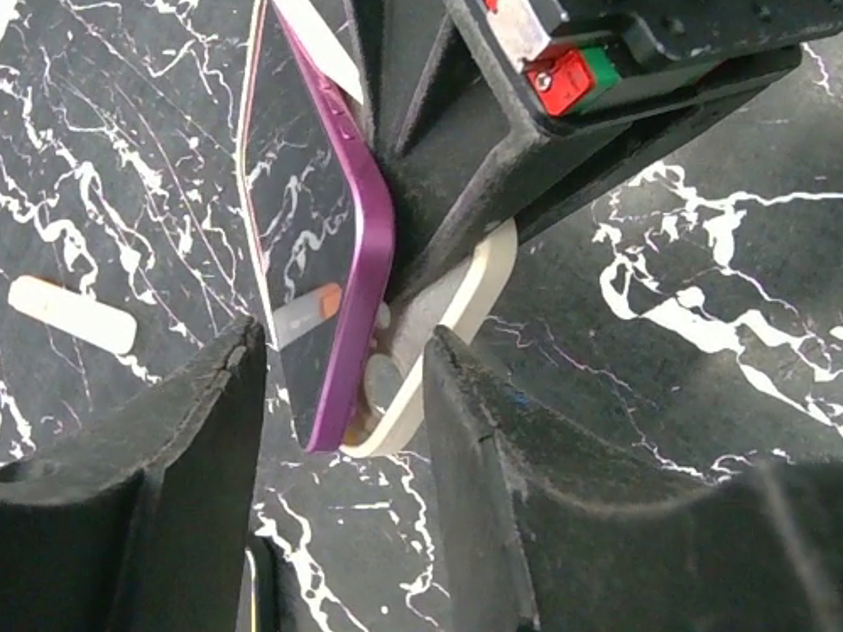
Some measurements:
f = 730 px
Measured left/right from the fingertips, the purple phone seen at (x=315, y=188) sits 0.006 metres to the left.
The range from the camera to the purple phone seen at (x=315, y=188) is 0.161 metres.
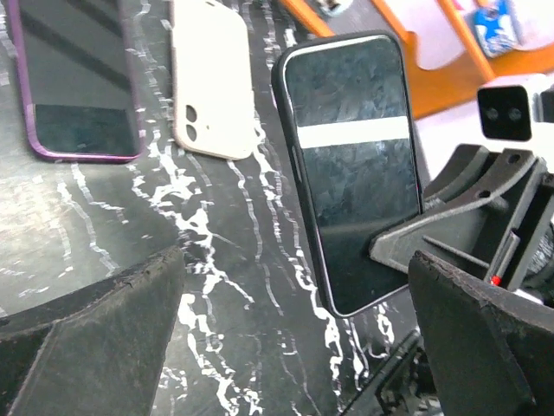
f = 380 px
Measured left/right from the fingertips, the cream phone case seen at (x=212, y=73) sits 0.079 metres to the left.
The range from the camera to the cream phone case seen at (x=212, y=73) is 0.343 metres.
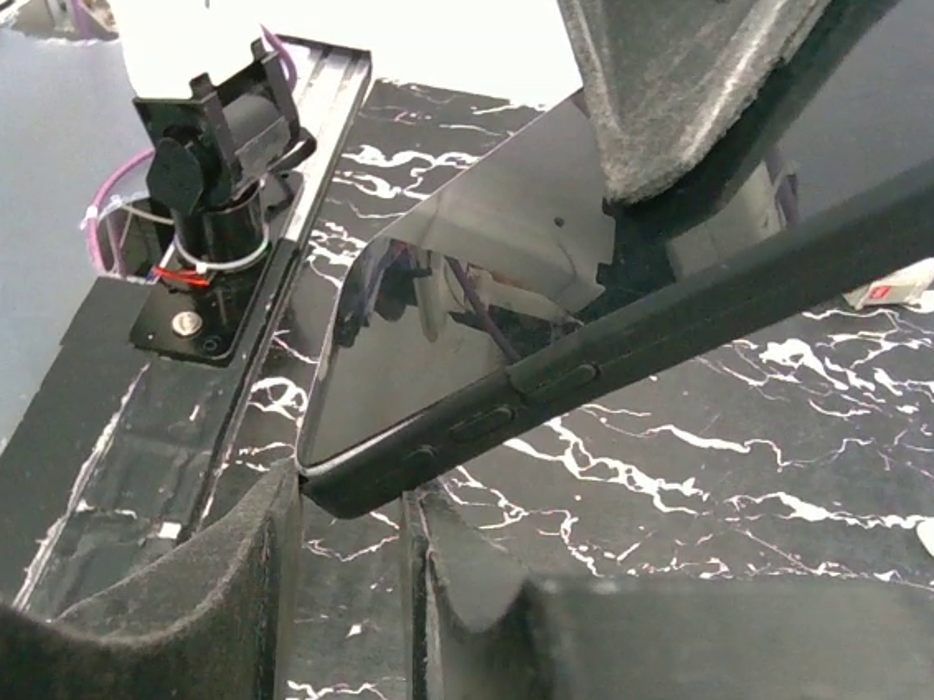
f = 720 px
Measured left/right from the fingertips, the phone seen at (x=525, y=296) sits 0.029 metres to the right.
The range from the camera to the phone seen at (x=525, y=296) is 0.110 metres.
